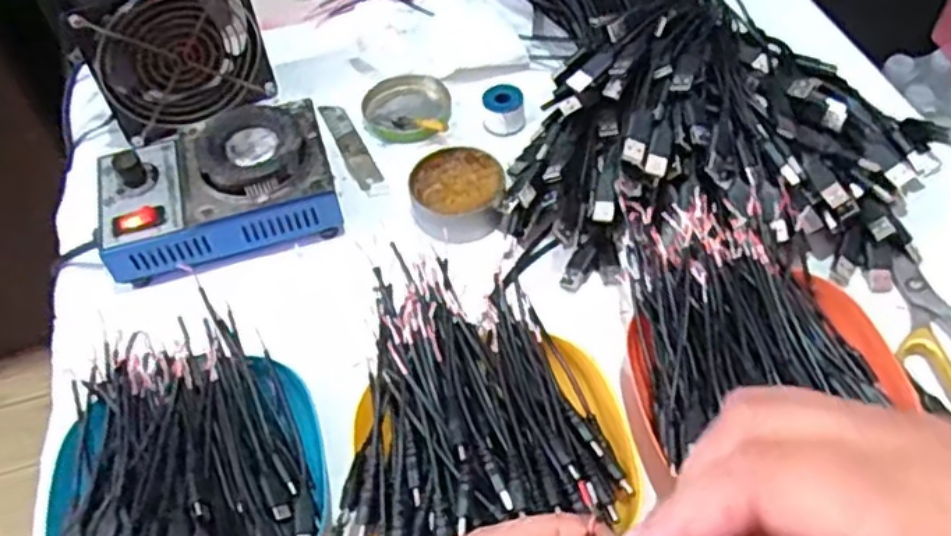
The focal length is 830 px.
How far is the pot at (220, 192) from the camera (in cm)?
55.1
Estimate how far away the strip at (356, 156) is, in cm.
61.1
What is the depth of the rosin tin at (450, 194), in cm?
55.7
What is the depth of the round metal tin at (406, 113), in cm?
63.1
